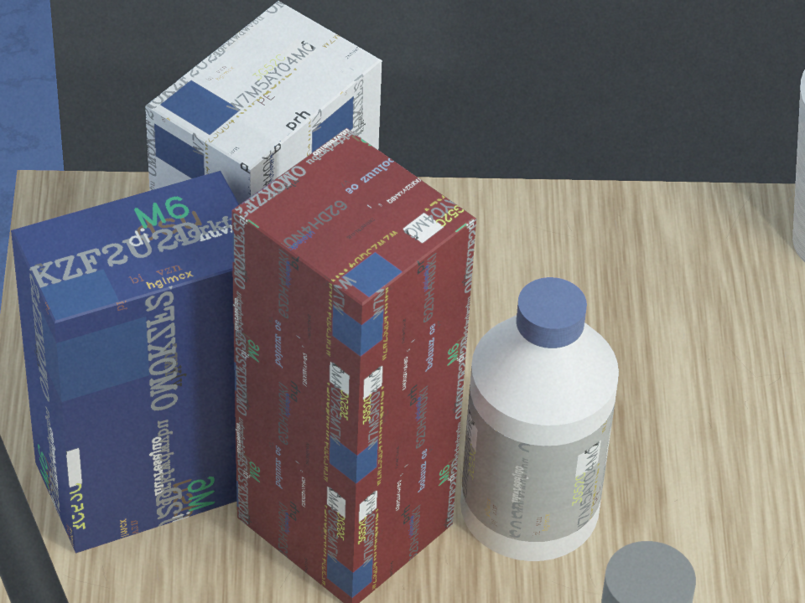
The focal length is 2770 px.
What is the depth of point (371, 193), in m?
1.151
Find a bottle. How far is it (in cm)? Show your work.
Position in the image: (538, 426)
Opposite edges: (468, 411), (610, 426)
Size in the image = sqrt((610 - 468)^2 + (426 - 411)^2) = 143 px
Physical size ≈ 6.4 cm
Depth = focal length * physical size / size in the image = 2770 * 6.4 / 143 = 124.0 cm
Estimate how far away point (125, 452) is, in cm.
124.5
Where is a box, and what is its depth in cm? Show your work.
Position in the image: (349, 363)
Opposite edges: (234, 357), (463, 374)
Size in the image = sqrt((463 - 234)^2 + (374 - 357)^2) = 230 px
Physical size ≈ 10.1 cm
Depth = focal length * physical size / size in the image = 2770 * 10.1 / 230 = 121.6 cm
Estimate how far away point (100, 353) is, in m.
1.188
